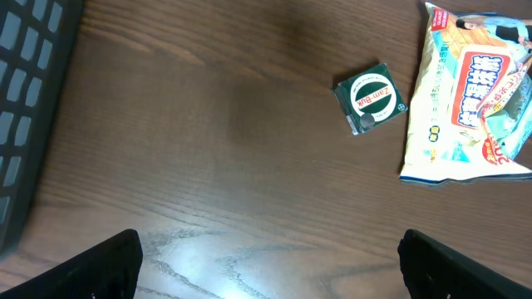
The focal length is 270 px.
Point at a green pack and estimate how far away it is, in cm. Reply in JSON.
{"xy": [368, 95], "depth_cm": 30.5}
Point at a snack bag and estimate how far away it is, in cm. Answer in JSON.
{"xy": [470, 105], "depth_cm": 29.3}
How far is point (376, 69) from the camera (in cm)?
30.9
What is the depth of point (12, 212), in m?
0.247
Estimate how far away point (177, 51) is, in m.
0.305
